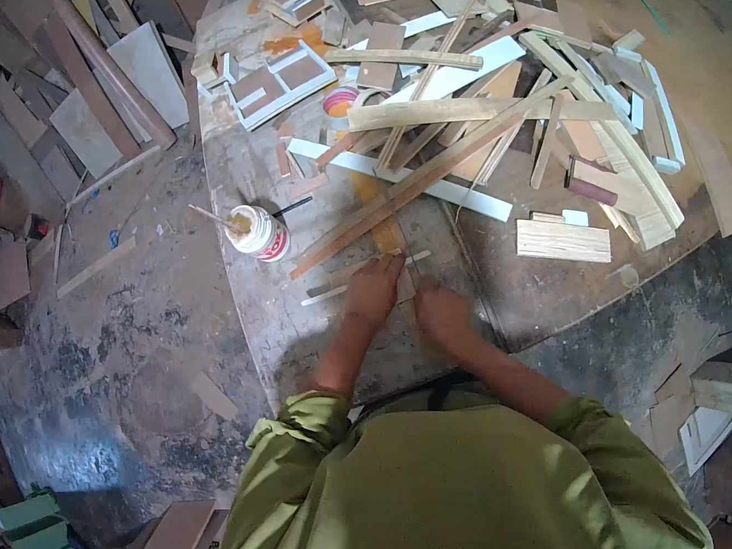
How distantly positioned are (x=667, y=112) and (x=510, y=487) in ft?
2.856

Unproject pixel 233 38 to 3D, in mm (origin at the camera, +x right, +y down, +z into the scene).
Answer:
(-402, -672, 745)

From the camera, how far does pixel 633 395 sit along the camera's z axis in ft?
4.041

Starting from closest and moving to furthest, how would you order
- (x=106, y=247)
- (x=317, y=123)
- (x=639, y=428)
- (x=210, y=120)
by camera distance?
(x=317, y=123), (x=210, y=120), (x=639, y=428), (x=106, y=247)

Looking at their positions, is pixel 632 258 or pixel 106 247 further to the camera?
pixel 106 247

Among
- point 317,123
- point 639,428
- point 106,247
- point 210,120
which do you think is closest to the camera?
point 317,123

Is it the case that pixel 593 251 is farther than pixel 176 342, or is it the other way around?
pixel 176 342

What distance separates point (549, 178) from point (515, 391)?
0.383 metres

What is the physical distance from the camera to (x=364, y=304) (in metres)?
0.482

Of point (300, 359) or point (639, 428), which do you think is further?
point (639, 428)

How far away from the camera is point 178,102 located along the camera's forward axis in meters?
1.598

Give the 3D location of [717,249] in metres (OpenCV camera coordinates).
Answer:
(2.116, -0.146, 1.199)

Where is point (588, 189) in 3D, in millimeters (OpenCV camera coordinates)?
(391, -151, 491)

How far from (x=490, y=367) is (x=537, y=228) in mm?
254

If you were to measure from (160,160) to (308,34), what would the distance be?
158.8 cm

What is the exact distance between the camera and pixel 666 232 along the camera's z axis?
0.474 metres

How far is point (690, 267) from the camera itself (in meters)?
1.300

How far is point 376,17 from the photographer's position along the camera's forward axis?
0.636 meters

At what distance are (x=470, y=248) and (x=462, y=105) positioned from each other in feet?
0.827

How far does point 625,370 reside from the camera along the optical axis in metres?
1.272

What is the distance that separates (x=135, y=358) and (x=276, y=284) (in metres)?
1.754

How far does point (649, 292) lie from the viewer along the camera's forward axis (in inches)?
52.02

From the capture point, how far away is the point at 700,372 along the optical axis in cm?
124.5
